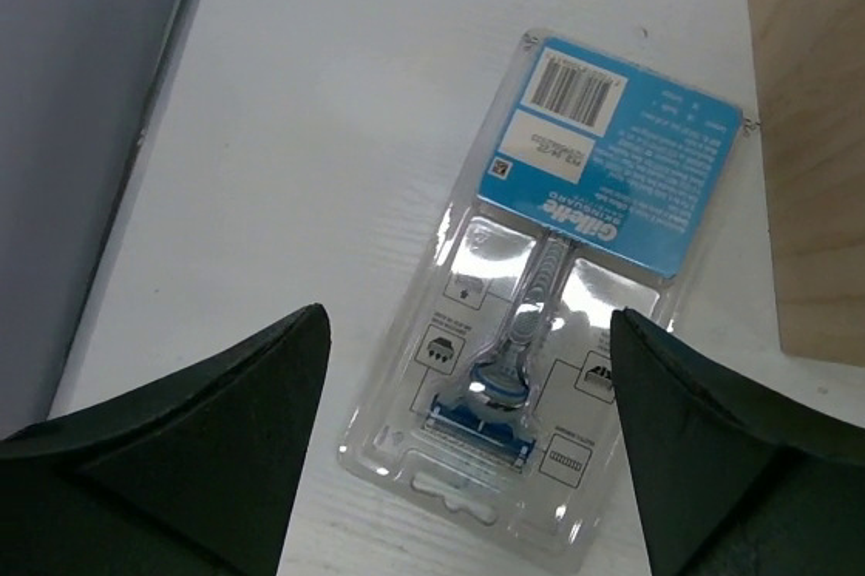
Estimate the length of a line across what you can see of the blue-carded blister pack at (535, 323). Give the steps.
True span ≈ 18.9 cm
Edge pixels: (454, 519), (641, 68)
Span in pixels = √((641 - 454)² + (519 - 68)²) = 488 px
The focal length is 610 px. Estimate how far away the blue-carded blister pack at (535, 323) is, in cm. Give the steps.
Depth = focal length · true span / span in pixels = 610 · 18.9 / 488 = 23.6 cm
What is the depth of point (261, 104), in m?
0.262
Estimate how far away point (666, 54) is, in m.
0.251
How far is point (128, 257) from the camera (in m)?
0.259
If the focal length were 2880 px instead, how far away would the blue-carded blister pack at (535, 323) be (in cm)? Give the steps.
Depth = focal length · true span / span in pixels = 2880 · 18.9 / 488 = 111.5 cm
